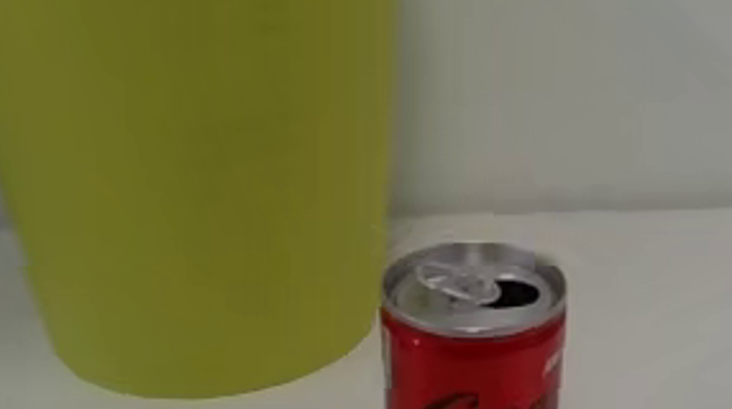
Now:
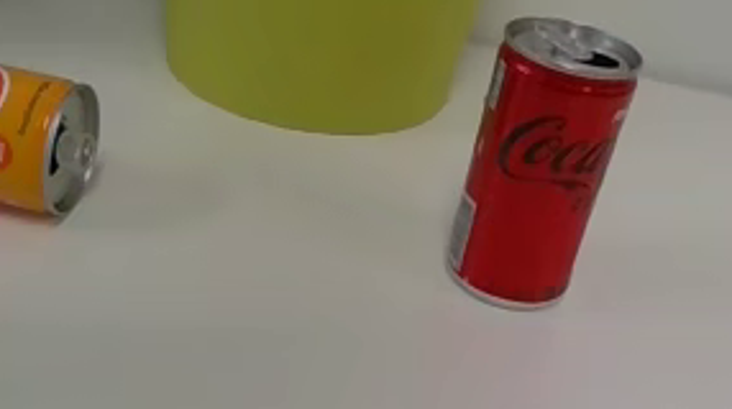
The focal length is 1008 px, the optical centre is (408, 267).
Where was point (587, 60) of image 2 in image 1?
[494, 300]
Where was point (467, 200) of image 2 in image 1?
out of view
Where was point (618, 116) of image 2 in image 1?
[550, 364]
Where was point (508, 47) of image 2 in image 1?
[387, 311]
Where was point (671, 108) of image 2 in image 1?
[647, 243]
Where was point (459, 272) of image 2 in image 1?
out of view
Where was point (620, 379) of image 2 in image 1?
out of view
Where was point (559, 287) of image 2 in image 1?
out of view
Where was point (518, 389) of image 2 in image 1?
out of view
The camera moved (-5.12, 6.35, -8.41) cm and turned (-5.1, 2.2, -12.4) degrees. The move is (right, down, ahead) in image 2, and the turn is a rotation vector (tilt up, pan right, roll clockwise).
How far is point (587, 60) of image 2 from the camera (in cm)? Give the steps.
Match in image 1: (494, 300)
Lens distortion: small
Corrected for the turn = (494, 300) rotated by (5.1, -2.2, 12.4) degrees = (456, 224)
Shift in y = 224 − 60 = 164 px
Pixels from centre = 224 − 267 = -43 px
Depth = (focal length × move down − pixels from centre × move ahead) ÷ shift = (1008 × 6.35 − (-43) × (-8.41)) ÷ 164 = (6400.8 − 361.63) ÷ 164 = 6039.17 ÷ 164 = 36.8 cm
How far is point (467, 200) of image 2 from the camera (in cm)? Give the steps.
Match in image 1: out of view, so can't triangulate
Depth by eye ≈ 39.3 cm
